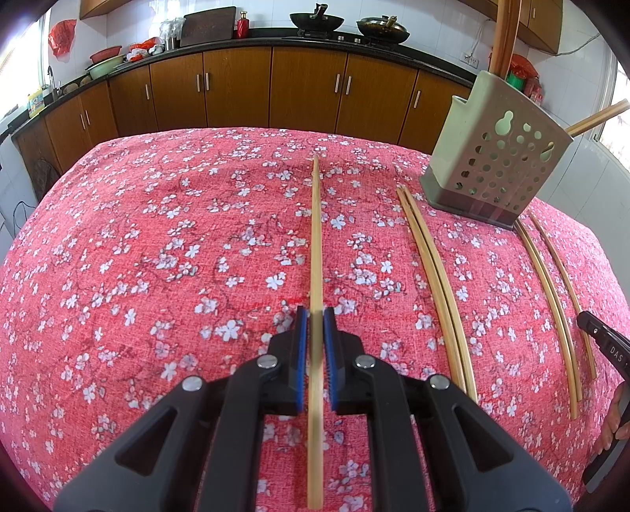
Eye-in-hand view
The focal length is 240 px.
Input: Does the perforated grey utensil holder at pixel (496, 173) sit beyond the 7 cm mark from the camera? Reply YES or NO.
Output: YES.
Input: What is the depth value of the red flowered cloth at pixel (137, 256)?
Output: Roughly 13.7 cm.
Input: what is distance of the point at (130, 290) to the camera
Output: Roughly 12.1 cm.
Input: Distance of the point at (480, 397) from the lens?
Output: Roughly 10.2 cm.
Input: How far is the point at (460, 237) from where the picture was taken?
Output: Roughly 18.9 cm.
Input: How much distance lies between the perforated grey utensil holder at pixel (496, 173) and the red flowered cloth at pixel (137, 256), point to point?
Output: Roughly 30.8 cm.
